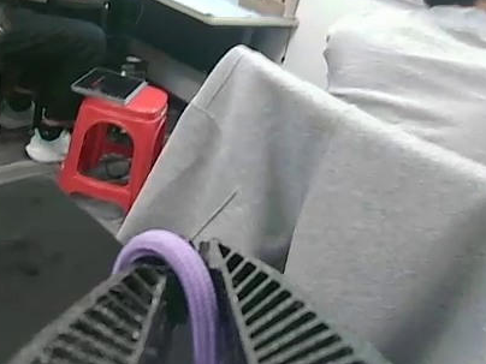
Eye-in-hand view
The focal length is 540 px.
<question>I'm trying to tell which is farther from the camera, the spot at pixel (177, 220) or the spot at pixel (6, 168).</question>
<answer>spot at pixel (6, 168)</answer>
<question>What depth does the camera see the spot at pixel (245, 174) at? Use millimeters. Number only.</question>
<answer>672</answer>
<question>What's the camera's distance to the spot at pixel (349, 150)? Use millimeters. Number only.</question>
<answer>570</answer>
<question>Depth to the spot at pixel (186, 177), please. Use millimeters. Number only.</question>
<answer>725</answer>
<question>What's the camera's distance to the spot at pixel (268, 197)? Use millimeters. Number only.</question>
<answer>675</answer>
<question>Give me the range from the camera to the spot at pixel (397, 222). Use millimeters. Number only.</question>
<answer>554</answer>
